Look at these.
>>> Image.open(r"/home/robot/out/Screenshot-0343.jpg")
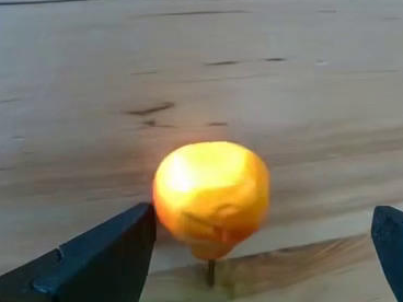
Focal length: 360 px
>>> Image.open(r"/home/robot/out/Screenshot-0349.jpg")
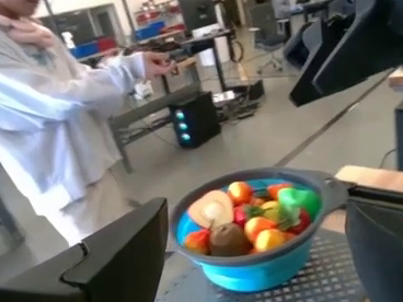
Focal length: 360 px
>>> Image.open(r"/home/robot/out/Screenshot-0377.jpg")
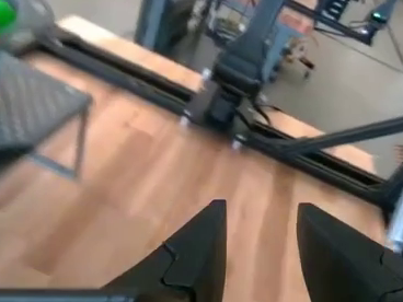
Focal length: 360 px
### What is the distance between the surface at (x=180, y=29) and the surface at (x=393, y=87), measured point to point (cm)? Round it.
265

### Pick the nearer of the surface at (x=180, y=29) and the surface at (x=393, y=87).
surface at (x=180, y=29)

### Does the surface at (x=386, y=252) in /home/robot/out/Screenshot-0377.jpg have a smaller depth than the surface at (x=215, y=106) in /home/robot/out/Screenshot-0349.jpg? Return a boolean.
True

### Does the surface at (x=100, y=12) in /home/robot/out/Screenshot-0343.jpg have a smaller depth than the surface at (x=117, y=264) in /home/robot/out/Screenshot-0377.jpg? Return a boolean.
True

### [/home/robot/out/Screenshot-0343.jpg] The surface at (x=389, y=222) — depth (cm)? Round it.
9

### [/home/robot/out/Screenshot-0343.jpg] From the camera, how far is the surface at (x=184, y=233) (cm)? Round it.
9

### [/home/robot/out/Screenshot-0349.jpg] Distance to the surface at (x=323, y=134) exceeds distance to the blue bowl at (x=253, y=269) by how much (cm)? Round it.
290

